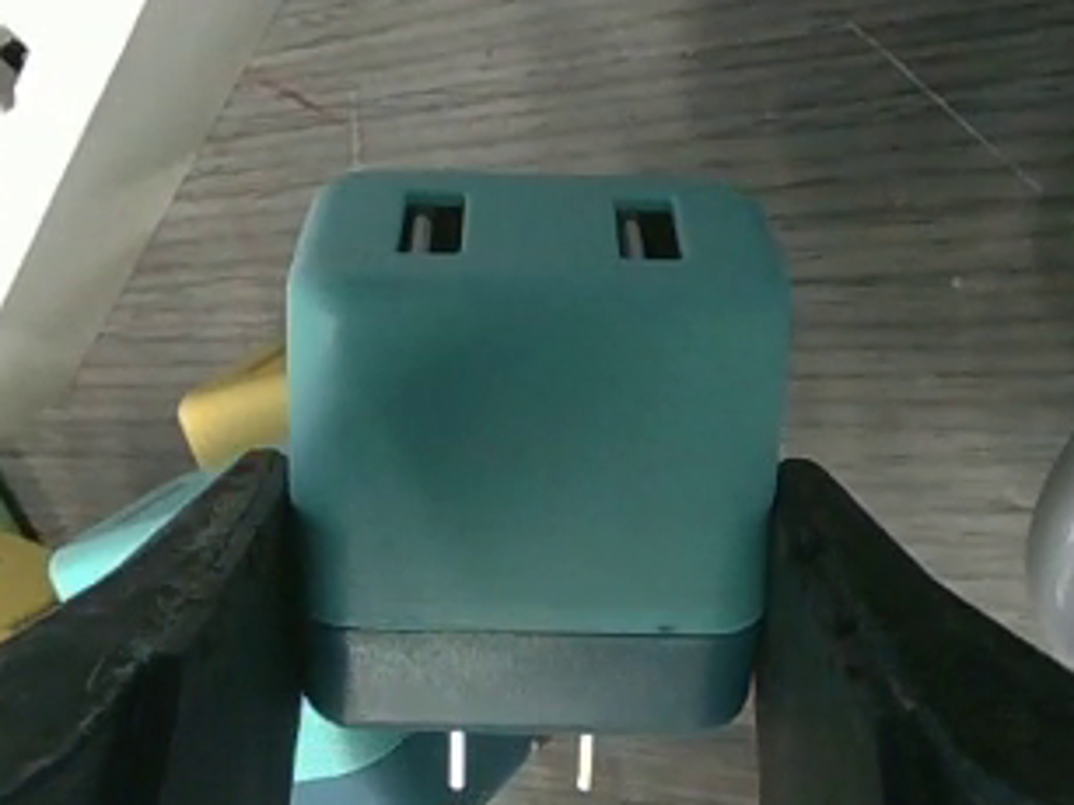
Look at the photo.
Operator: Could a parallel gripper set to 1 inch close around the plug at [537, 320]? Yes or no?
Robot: No.
